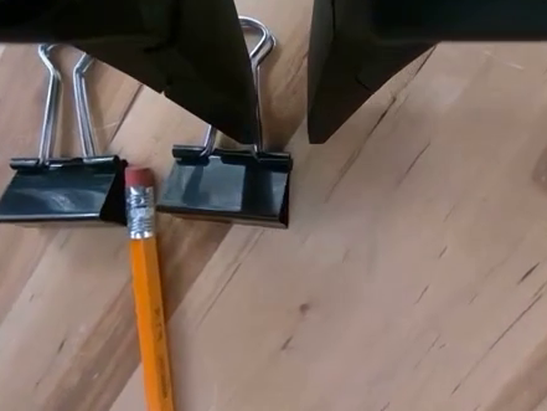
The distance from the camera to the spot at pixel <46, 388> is 131 millimetres.
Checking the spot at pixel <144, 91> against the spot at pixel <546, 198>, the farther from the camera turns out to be the spot at pixel <144, 91>.
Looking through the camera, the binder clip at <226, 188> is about 105 millimetres away.
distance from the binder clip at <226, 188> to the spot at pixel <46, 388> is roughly 88 millimetres
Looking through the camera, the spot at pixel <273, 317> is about 113 millimetres away.
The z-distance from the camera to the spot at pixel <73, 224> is 116 millimetres.
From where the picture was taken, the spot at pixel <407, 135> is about 101 millimetres away.
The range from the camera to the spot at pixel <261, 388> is 116 millimetres.
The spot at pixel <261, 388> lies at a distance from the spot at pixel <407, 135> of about 81 millimetres.
